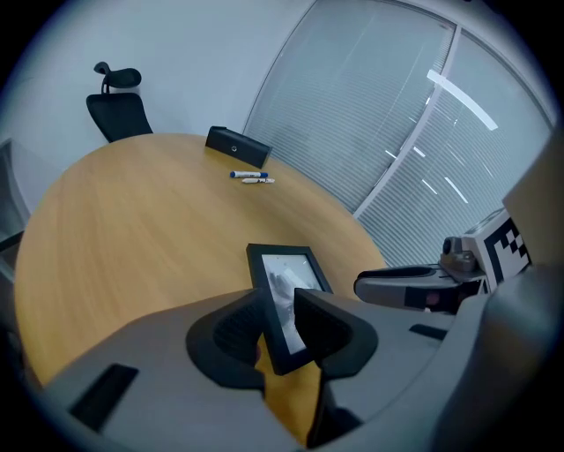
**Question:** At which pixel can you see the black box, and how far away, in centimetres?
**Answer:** (236, 146), 45 centimeters

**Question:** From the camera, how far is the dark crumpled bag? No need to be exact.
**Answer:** I don't see a dark crumpled bag.

